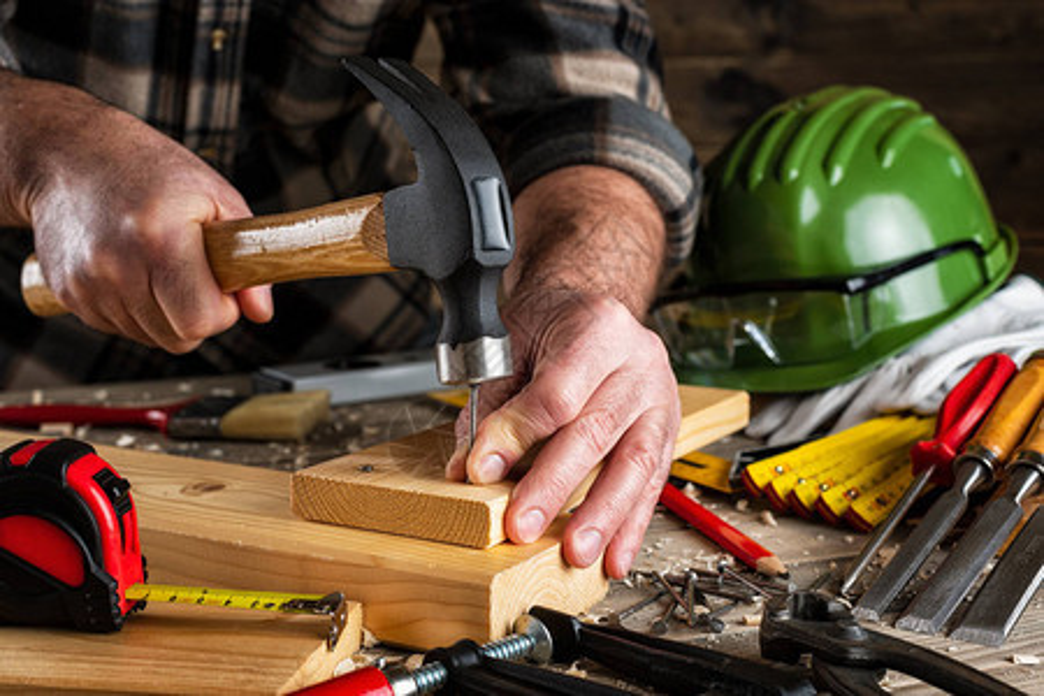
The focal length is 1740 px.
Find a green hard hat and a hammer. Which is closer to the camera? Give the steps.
Green hard hat: at (831, 244), depth ≈ 133.3 cm
Hammer: at (388, 230), depth ≈ 92.0 cm
Comparison: 92.0 < 133.3
Closer: hammer
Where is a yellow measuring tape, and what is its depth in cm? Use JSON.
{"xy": [251, 602], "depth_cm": 86.4}
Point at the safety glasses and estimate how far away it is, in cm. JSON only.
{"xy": [808, 312], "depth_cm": 133.1}
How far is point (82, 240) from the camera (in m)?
1.032
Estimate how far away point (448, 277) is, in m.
0.903
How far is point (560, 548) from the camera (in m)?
0.912
